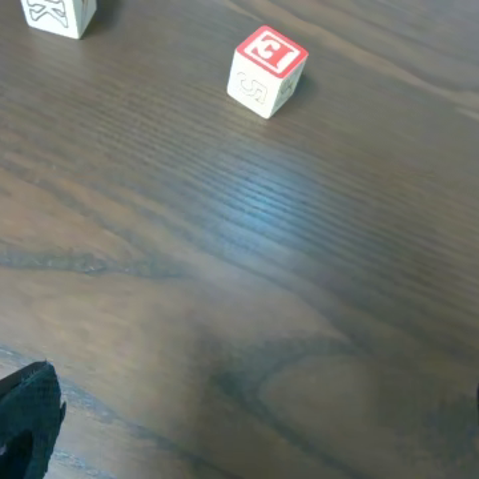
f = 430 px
The block @ x=270, y=57, left or right of the fingertips, and how much?
0.3 centimetres right
How much do I need to move up or down, in my own frame, to center the gripper on the block @ x=270, y=57?
6.3 centimetres up
fingertips to the block @ x=270, y=57, forward component along the gripper's axis only?
16.7 centimetres
